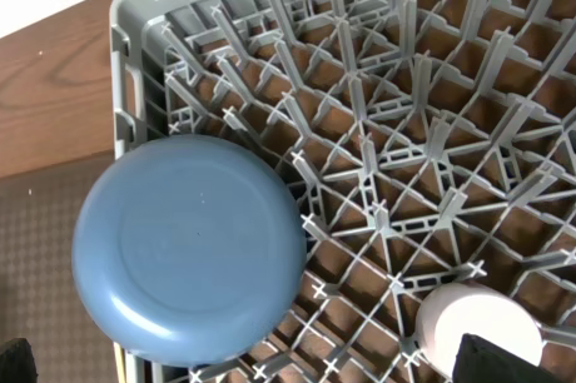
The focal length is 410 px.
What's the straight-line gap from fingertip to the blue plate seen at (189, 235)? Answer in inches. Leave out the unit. 8.7
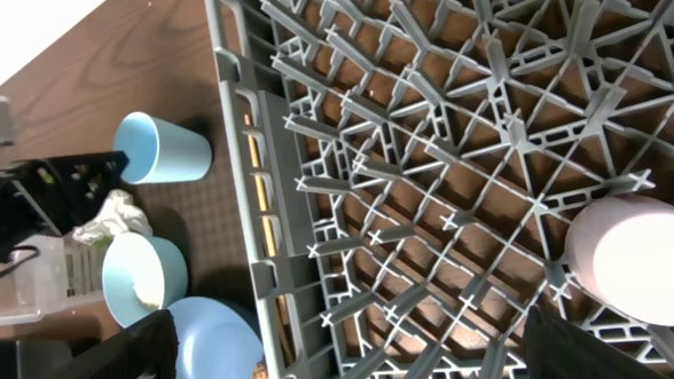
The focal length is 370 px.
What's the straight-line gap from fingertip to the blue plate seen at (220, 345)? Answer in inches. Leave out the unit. 16.0
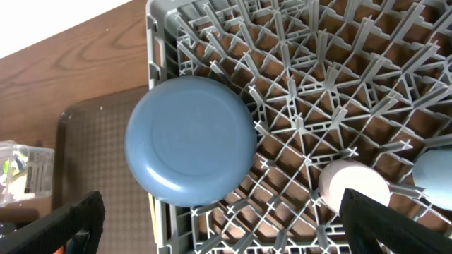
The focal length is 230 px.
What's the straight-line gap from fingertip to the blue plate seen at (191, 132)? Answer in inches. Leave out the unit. 8.7
